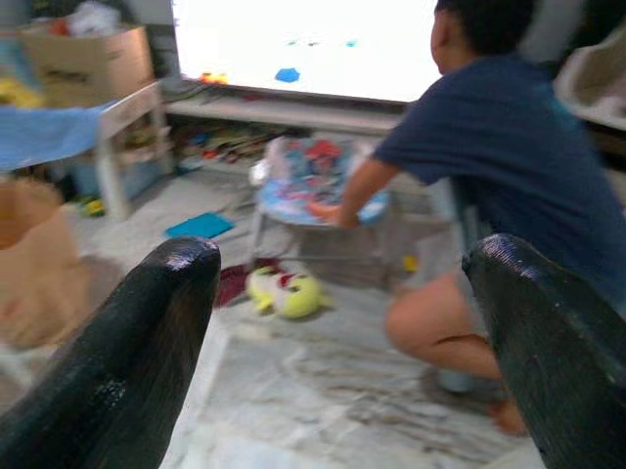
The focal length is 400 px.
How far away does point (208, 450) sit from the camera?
800 millimetres

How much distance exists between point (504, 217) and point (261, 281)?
2.161 feet

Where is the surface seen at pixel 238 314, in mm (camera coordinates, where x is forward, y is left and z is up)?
(1078, 206, -228)

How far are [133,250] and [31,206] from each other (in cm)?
33.6

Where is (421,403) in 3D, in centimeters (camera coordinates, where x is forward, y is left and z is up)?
(90.2, -24.6, -39.5)

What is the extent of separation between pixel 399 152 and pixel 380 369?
1.794 feet

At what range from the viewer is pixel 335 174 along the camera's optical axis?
4.671ft

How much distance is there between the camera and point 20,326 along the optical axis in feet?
2.992

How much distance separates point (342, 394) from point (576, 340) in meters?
0.917

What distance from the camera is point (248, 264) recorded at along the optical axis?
47.16 inches

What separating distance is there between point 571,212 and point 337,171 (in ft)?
2.891

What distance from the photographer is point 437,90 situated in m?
0.656

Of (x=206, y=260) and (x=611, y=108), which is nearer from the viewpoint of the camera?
(x=206, y=260)

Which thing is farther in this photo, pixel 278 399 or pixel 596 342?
pixel 278 399

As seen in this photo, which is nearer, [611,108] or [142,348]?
[142,348]

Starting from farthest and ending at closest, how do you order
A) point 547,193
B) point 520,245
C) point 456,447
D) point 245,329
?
point 245,329, point 456,447, point 547,193, point 520,245

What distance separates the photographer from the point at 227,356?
96.9cm

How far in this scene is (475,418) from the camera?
88.0 cm

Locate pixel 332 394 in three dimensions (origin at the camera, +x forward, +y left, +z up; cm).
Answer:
(90.7, -4.2, -37.6)

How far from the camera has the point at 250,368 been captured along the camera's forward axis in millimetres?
946

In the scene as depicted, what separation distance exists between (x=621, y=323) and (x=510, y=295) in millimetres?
22

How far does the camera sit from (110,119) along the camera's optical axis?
125.6cm

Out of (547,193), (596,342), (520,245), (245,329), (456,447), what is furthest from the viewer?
(245,329)
